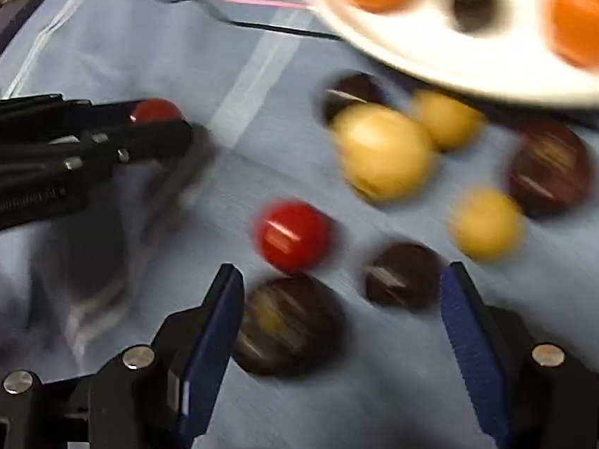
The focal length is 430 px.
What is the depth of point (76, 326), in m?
0.181
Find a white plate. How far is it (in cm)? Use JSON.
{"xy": [503, 64], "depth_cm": 19.5}
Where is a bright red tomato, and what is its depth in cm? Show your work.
Position in the image: (293, 232)
Edge pixels: (261, 215), (324, 257)
Size in pixels = sqrt((324 - 261)**2 + (257 - 215)**2) = 76 px
Actual size ~ 3.0 cm
Depth = focal length * actual size / size in pixels = 430 * 3.0 / 76 = 17.0 cm
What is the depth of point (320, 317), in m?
0.153
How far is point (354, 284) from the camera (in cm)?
17.4
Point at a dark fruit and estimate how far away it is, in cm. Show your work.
Position in the image: (402, 276)
Edge pixels: (398, 307), (405, 242)
Size in pixels = sqrt((405 - 398)**2 + (307 - 242)**2) = 65 px
Actual size ~ 2.5 cm
Depth = focal length * actual size / size in pixels = 430 * 2.5 / 65 = 16.5 cm
